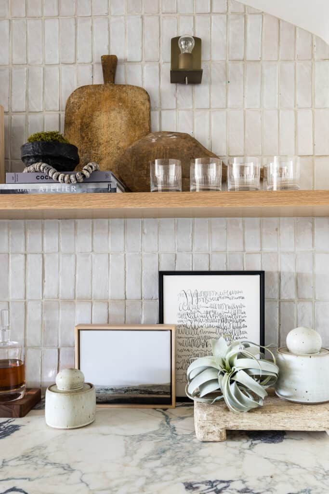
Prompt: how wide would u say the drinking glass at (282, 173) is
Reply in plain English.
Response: Best guess: 0.09 meters.

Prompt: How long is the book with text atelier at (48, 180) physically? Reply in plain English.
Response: Estimated 0.29 meters.

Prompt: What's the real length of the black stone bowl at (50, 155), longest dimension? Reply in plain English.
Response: Looks like 0.15 meters.

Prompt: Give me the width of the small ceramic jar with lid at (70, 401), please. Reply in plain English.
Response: Around 0.12 meters across.

